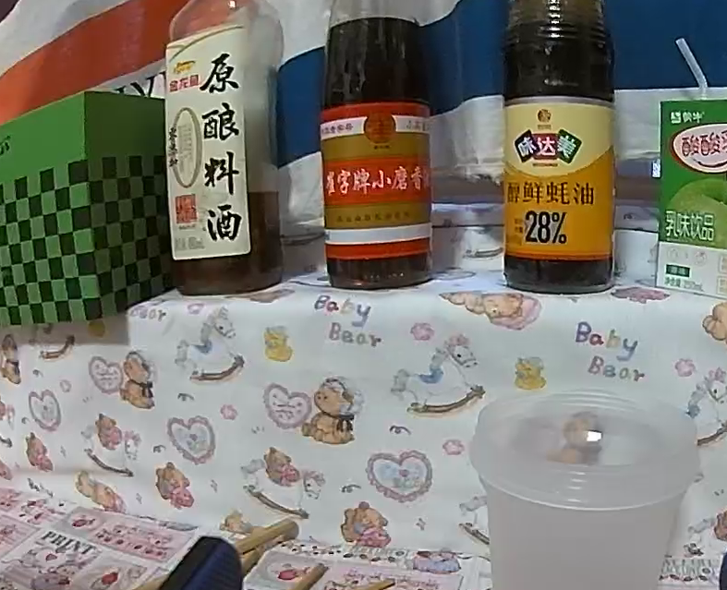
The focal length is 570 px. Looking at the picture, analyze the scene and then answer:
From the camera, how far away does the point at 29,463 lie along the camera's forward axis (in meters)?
0.380

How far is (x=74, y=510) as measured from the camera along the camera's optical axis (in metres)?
0.365

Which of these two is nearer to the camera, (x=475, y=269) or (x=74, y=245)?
(x=74, y=245)

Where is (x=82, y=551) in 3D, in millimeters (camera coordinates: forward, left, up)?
(311, 193, -155)

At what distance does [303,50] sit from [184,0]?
156 mm

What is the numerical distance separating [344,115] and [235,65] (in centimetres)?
7.8

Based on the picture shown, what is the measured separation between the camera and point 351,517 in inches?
12.16

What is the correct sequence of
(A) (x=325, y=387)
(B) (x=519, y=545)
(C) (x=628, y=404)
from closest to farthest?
(B) (x=519, y=545), (C) (x=628, y=404), (A) (x=325, y=387)

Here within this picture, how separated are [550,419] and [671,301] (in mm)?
85

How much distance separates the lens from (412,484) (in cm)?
29.5

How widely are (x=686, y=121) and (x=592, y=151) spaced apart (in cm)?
6.2

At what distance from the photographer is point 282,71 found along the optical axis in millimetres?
340

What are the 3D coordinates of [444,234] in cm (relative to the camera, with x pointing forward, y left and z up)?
(38.0, -5.4, 4.2)

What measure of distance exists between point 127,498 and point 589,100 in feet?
1.247

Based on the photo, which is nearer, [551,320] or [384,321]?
[551,320]

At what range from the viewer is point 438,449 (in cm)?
28.7

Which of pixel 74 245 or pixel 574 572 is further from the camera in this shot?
pixel 74 245

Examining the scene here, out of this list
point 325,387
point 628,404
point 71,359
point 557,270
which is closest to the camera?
point 628,404

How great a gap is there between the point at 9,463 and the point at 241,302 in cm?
27.4

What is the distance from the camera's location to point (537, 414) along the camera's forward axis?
0.820ft

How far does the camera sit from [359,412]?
296mm

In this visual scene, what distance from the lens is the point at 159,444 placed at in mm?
339

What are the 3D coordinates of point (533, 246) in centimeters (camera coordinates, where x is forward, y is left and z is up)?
(27.3, -8.4, 2.5)
